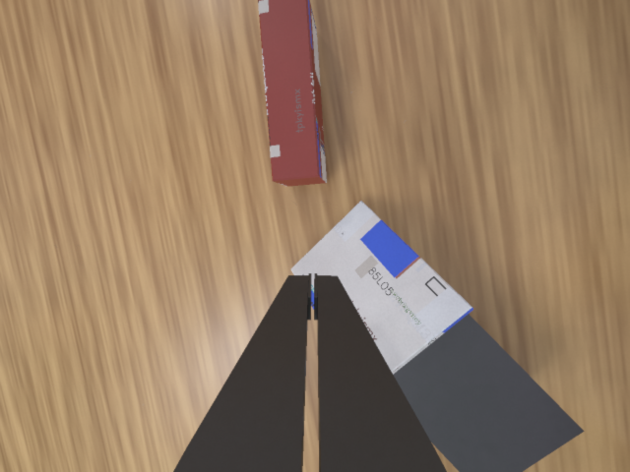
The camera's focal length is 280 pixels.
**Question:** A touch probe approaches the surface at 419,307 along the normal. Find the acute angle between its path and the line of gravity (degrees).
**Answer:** About 38 deg.

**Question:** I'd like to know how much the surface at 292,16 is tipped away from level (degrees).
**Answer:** About 0 deg.

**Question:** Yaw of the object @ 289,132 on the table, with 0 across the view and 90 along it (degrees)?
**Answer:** About 86 deg.

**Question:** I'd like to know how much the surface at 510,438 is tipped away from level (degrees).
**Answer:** About 0 deg.

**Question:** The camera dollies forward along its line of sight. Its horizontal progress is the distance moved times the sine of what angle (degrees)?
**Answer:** About 10 deg.

